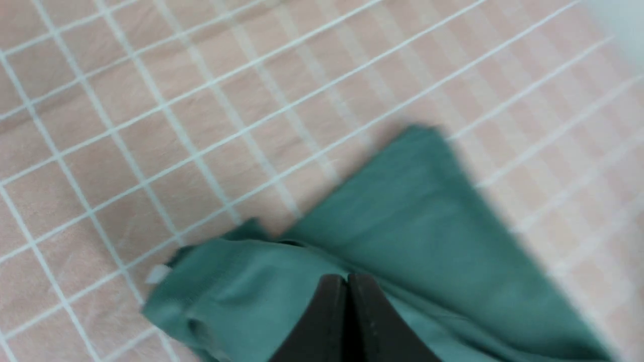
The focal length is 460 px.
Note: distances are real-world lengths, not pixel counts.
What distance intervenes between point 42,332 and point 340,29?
313 millimetres

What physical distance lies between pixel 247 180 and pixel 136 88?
0.361ft

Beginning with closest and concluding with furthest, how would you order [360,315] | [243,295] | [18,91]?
1. [360,315]
2. [243,295]
3. [18,91]

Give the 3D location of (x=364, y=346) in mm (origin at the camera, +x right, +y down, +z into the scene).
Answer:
(6, 28, 82)

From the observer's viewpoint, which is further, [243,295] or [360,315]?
[243,295]

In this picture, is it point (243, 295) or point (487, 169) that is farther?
point (487, 169)

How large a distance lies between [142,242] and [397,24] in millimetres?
275

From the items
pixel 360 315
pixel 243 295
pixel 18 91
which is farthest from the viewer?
pixel 18 91

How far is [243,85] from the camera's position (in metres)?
0.363

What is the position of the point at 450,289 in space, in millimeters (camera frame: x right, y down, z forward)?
(88, 75, 340)

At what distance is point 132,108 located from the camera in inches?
13.50

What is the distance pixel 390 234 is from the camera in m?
0.343

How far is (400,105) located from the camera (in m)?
0.379

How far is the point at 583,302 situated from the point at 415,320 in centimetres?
14.1

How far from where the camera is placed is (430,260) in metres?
0.343

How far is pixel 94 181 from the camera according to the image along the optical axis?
323mm

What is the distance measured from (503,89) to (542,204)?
0.347 ft

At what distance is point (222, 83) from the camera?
0.360 metres

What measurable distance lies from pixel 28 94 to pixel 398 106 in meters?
0.280

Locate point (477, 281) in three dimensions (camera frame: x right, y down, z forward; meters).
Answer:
(0.110, 0.070, 0.344)

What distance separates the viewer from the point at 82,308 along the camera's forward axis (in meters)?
0.298

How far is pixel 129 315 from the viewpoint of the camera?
11.87 inches

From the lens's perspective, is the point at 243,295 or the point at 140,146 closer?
the point at 243,295
